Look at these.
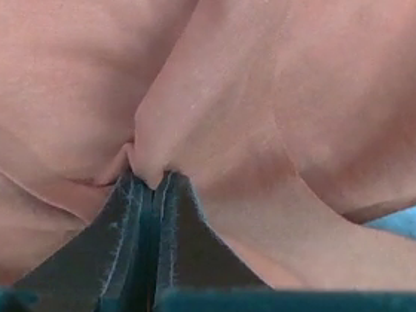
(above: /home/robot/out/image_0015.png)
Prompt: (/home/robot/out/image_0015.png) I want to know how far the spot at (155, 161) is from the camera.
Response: approx. 5.4 inches

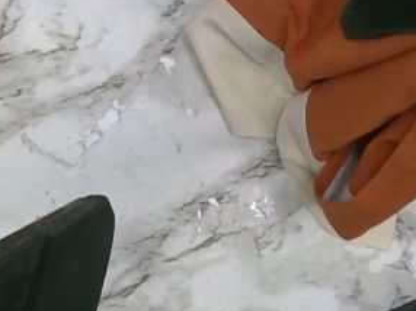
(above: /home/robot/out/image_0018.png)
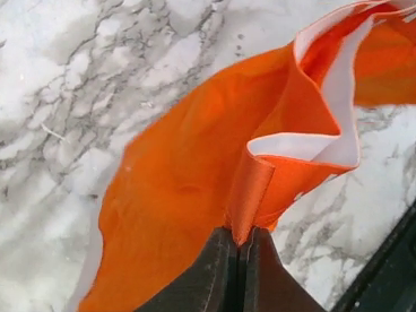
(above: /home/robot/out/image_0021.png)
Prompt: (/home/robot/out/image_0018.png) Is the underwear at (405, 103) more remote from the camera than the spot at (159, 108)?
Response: no

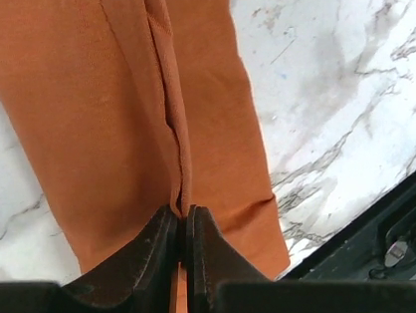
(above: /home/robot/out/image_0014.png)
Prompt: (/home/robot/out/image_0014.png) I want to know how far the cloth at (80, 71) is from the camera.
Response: approx. 5.2 inches

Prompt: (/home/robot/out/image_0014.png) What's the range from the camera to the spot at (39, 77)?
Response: approx. 5.1 inches

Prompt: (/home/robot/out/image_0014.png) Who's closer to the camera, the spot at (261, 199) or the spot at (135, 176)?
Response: the spot at (135, 176)

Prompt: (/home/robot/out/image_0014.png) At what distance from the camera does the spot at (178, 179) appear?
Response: approx. 6.1 inches

